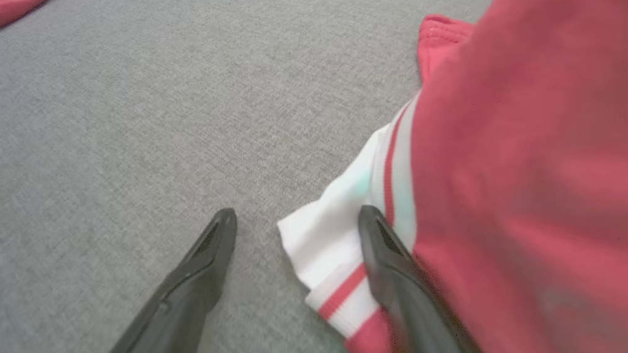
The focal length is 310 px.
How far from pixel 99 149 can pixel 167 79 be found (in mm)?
49

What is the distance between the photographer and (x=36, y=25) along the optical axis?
220mm

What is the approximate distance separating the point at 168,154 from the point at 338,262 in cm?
8.1

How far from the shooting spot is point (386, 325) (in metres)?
0.077

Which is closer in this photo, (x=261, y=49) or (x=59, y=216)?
(x=59, y=216)

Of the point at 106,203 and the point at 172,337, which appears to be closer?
the point at 172,337

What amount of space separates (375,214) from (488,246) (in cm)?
3.3

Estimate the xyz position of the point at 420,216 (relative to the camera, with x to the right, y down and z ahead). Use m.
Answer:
(0.029, 0.011, 0.086)

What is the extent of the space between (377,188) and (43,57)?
0.228 meters

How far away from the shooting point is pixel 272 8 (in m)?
0.196

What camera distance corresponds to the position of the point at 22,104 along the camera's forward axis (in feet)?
0.511

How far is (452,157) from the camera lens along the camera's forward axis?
0.256ft

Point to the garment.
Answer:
(547,161)

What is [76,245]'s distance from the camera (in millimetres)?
101

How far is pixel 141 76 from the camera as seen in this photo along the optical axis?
0.157 meters

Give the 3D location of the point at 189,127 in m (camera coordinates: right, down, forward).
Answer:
(-0.053, -0.021, 0.129)

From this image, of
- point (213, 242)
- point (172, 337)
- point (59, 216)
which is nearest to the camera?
point (172, 337)

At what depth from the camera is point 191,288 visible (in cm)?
6.9
